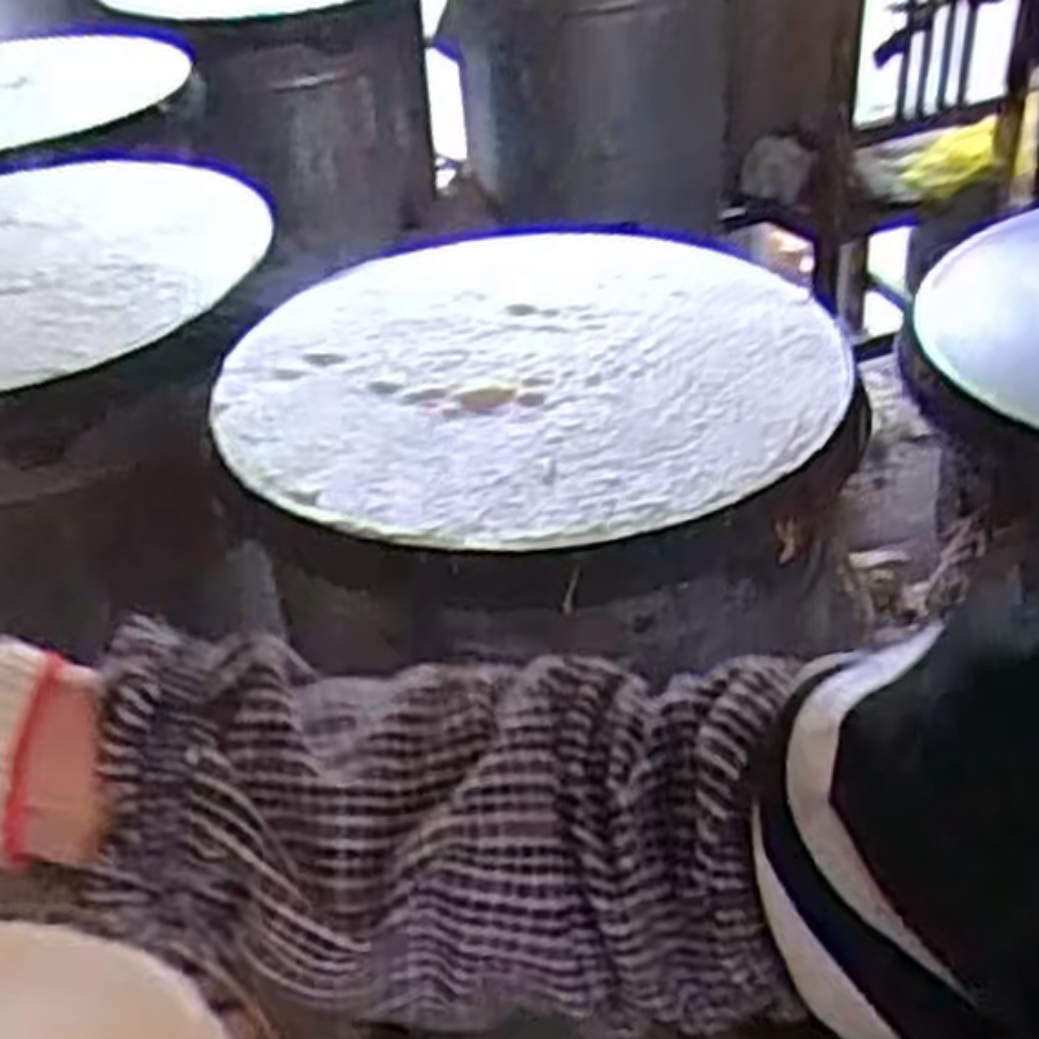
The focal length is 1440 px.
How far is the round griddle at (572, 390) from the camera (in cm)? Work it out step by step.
Edge pixels: (213, 390), (855, 390)
True size ≈ 41.9 cm
Size in the image = 855 - 213 = 642 px
Depth = focal length × true size / size in the image = 1440 × 41.9 / 642 = 94.0 cm
